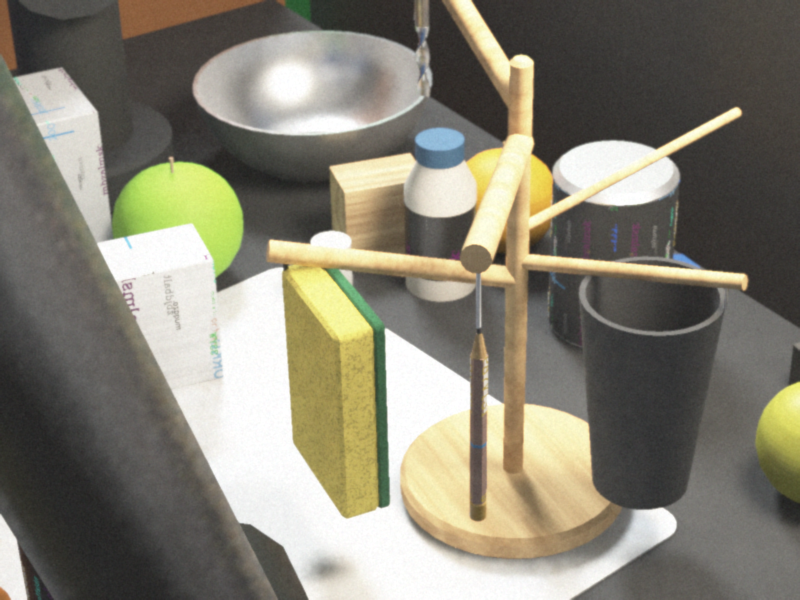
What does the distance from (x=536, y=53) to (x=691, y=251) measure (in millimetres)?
199

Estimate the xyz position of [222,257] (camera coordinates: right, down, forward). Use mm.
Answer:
(-112, -27, 1094)

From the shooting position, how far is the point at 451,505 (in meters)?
0.910

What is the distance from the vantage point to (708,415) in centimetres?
99.7

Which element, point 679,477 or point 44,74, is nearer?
point 679,477

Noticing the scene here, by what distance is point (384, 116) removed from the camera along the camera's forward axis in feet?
4.226

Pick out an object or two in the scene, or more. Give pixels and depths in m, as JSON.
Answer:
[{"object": "cup", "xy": [646, 381], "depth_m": 0.818}, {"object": "block", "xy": [371, 203], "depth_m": 1.120}]

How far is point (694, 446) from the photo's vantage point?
86.1 cm

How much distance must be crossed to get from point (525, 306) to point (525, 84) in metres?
0.124

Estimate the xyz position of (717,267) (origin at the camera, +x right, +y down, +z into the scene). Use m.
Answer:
(0.219, -0.022, 1.198)

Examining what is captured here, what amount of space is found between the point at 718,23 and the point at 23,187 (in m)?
0.716

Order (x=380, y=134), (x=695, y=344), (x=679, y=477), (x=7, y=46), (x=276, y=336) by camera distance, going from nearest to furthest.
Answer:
(x=695, y=344) < (x=679, y=477) < (x=276, y=336) < (x=380, y=134) < (x=7, y=46)

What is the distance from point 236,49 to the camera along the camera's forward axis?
4.221 ft

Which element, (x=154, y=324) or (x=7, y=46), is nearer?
(x=154, y=324)

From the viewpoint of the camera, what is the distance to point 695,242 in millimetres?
1210

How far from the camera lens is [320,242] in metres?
1.073

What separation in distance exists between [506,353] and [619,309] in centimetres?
6.5

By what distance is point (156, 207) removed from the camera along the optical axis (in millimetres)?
1073
